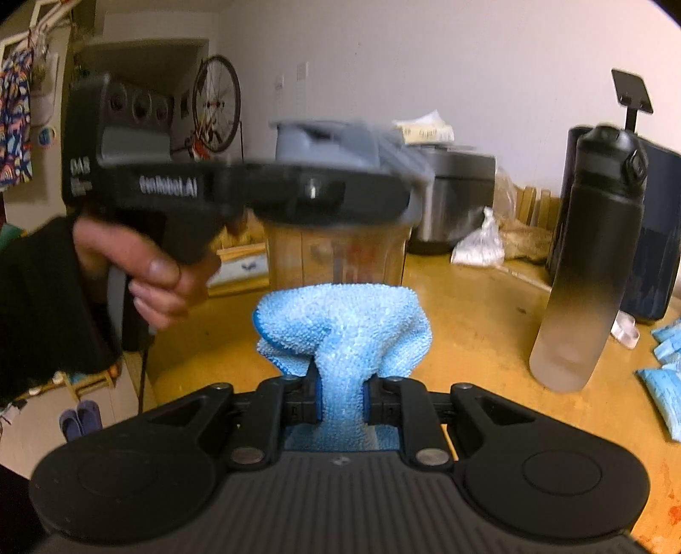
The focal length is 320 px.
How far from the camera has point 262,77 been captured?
5.283 feet

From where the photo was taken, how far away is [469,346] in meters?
0.316

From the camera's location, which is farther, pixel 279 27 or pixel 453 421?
pixel 279 27

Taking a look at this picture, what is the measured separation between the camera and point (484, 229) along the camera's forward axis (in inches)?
22.04

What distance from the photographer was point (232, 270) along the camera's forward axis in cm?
47.5

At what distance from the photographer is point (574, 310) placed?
0.216 m

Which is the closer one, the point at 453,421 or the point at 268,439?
the point at 268,439

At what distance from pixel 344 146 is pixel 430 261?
1.483 ft

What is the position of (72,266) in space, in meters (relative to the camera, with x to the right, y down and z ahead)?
(-0.166, -0.013, 0.146)

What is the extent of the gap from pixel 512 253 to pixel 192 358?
2.001 feet

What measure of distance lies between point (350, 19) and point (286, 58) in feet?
1.709

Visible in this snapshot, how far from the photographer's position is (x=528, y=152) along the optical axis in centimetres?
74.6

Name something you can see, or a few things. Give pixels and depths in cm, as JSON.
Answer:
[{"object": "blue cloth", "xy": [340, 328], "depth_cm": 11.2}, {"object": "black bottle", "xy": [592, 256], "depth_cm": 19.2}, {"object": "bench", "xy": [476, 315], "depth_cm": 37.7}]

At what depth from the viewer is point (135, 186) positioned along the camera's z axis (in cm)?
10.8

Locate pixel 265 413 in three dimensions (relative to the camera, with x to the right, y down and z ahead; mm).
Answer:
(-18, 31, 73)

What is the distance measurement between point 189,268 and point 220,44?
2813 millimetres

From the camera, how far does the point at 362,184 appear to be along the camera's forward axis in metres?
0.116

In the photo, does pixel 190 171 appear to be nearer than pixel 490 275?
Yes
